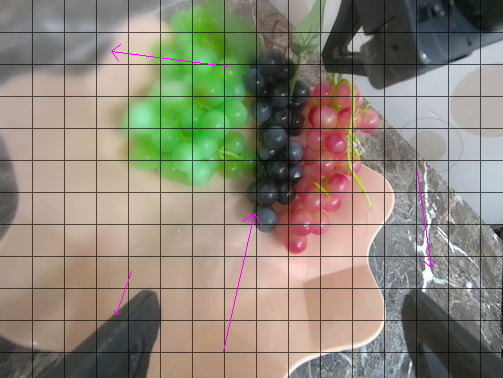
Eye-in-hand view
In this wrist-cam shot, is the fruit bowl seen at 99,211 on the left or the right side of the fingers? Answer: left
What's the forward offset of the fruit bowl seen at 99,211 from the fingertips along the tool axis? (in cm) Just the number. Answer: 6
